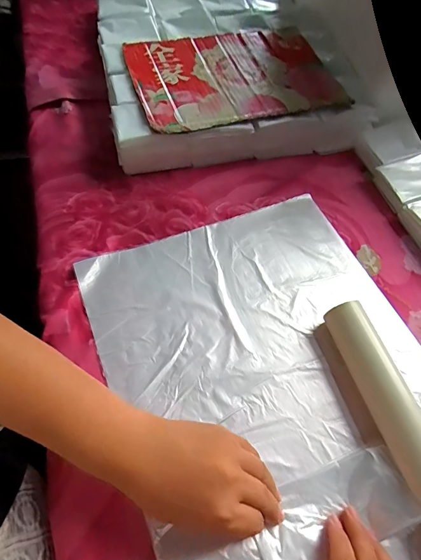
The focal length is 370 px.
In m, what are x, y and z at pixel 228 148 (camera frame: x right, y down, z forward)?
(0.023, -0.168, 0.467)

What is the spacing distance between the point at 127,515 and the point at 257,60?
559 millimetres

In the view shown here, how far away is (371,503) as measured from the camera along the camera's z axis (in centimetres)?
29.5

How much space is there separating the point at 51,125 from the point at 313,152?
0.36 m

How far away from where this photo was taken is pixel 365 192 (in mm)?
480

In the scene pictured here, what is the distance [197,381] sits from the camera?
0.34 m

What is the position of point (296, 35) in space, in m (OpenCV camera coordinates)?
(0.129, -0.367, 0.552)

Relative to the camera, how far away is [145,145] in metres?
0.43

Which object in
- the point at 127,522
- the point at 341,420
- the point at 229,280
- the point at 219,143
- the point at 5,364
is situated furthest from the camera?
the point at 219,143

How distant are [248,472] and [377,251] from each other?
30.2 centimetres

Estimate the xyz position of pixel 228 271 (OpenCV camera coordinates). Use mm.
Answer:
(20, -9, 406)

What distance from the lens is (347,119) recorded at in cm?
47.4

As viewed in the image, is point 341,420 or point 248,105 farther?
point 248,105

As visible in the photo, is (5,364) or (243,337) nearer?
(5,364)

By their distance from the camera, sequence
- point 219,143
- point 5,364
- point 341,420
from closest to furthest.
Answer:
point 5,364 → point 341,420 → point 219,143

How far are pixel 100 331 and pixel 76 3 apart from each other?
609 millimetres

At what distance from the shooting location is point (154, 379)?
0.34 metres

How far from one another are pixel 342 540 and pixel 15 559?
9.40 inches

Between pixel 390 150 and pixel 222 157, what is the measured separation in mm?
233

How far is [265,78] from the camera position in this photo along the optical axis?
1.633 ft

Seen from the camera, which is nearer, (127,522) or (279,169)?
(127,522)

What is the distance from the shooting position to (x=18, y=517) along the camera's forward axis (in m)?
0.29

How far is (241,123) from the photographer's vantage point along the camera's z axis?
0.45 m
